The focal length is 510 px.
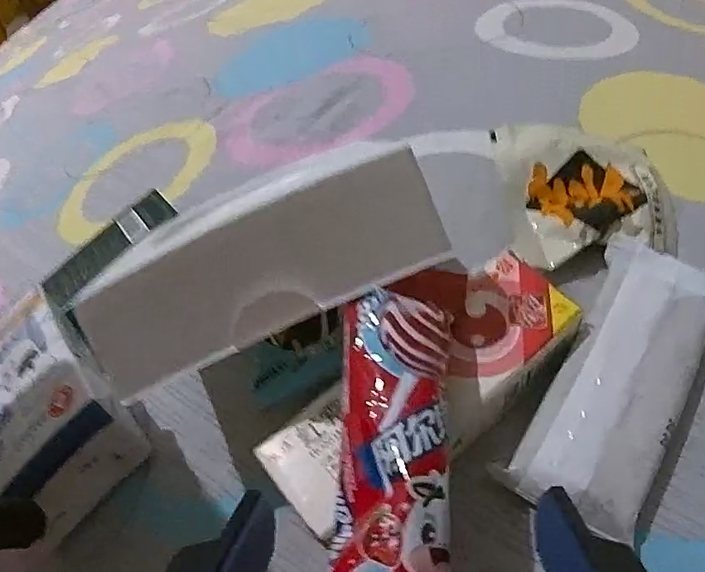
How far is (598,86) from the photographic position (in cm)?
23.9

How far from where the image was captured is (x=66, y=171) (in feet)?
1.049

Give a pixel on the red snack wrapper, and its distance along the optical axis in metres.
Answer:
(395, 528), 0.093 metres

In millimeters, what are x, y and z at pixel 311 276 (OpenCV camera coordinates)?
(-10, -2, 125)

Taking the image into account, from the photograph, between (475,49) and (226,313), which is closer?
(226,313)

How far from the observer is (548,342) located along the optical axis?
13.7cm

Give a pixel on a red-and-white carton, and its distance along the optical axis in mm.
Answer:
(490, 355), 137 mm

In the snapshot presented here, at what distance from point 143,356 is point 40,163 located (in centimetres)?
32.2

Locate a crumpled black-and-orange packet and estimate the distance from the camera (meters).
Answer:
[581,194], 0.181 meters

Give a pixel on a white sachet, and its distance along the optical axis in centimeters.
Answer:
[621,396], 12.7 centimeters

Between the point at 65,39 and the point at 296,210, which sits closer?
the point at 296,210

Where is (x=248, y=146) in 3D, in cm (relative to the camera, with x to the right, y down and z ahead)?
(-5.7, -7.7, 26.9)

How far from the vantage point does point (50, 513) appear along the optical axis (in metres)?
0.139

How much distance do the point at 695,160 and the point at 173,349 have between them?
0.228 meters

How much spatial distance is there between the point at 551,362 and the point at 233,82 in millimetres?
282

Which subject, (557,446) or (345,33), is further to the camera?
(345,33)

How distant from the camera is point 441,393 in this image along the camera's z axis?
4.45 inches

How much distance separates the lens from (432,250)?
5.01 inches

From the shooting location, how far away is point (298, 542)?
13.7 cm

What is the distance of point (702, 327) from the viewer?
0.450ft

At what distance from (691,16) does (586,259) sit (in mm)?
282
